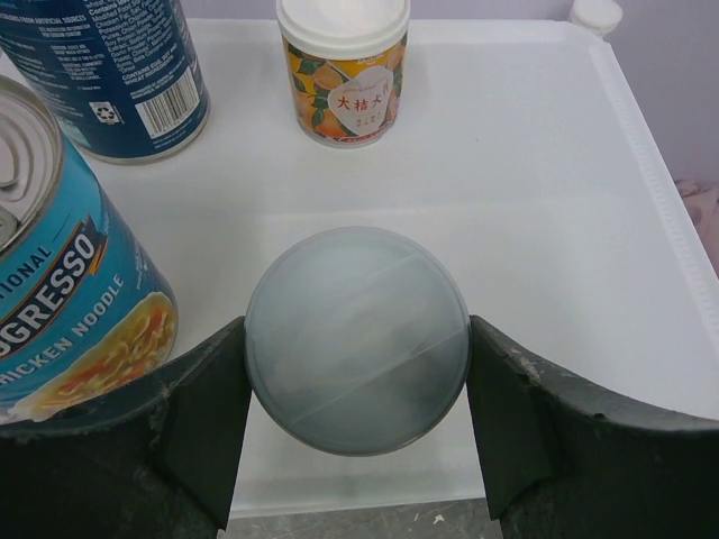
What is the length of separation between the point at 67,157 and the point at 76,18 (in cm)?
9.1

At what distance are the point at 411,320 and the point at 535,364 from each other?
4.0 centimetres

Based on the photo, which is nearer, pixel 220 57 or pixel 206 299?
pixel 206 299

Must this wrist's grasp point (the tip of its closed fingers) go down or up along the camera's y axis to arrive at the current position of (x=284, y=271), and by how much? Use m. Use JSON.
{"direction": "up", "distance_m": 0.019}

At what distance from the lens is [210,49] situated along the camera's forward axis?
0.969 ft

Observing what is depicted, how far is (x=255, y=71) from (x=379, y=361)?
23.8 cm

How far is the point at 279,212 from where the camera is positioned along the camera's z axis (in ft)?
0.791

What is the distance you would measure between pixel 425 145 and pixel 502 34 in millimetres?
119

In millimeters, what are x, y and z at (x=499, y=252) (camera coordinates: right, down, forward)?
(71, -9, 233)

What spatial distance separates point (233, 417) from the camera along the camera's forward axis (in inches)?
4.68

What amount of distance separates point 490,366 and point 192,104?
0.221 m

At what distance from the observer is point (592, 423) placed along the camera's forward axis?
2.49 inches

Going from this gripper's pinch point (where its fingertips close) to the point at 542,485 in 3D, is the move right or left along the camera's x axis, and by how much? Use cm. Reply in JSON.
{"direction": "right", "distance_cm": 3.5}

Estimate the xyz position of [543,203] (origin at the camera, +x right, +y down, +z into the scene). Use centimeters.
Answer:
(10.0, -3.7, 24.7)

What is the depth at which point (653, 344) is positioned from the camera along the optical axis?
0.209 m

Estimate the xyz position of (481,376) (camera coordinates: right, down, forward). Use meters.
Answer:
(0.032, 0.030, 0.123)

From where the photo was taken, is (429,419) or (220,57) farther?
(220,57)

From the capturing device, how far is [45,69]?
0.632 ft

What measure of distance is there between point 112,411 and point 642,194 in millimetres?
275

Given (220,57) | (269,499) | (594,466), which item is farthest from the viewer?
(220,57)

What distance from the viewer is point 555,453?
0.248 feet

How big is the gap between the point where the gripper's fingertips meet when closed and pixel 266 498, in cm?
8.5

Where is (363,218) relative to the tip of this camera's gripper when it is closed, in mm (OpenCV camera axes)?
(1, -47, 92)

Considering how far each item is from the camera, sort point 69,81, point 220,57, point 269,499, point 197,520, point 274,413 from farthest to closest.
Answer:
point 220,57, point 69,81, point 269,499, point 274,413, point 197,520

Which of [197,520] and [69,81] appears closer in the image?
[197,520]

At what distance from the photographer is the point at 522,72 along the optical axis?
0.293m

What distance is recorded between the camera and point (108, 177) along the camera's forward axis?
0.813 ft
